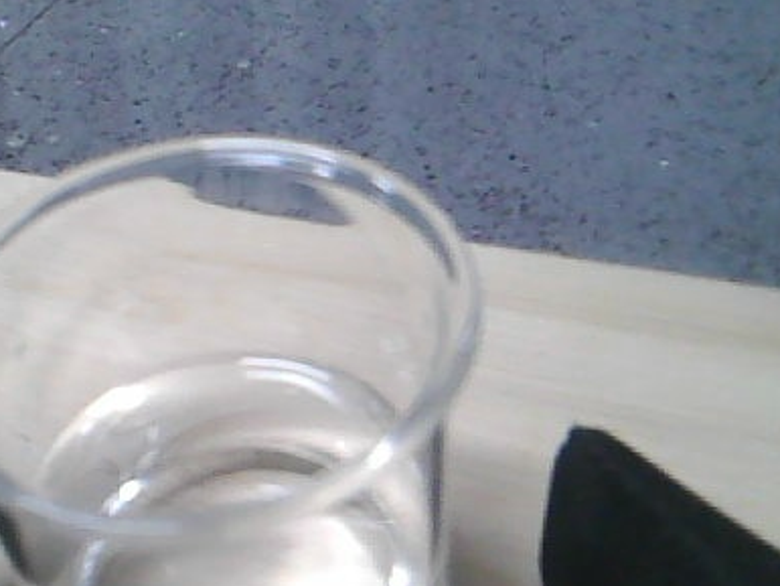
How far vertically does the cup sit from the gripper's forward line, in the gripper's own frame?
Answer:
up: 0.9 cm
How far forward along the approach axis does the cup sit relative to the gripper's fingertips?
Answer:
1.7 cm
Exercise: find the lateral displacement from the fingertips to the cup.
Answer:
left: 0.9 cm
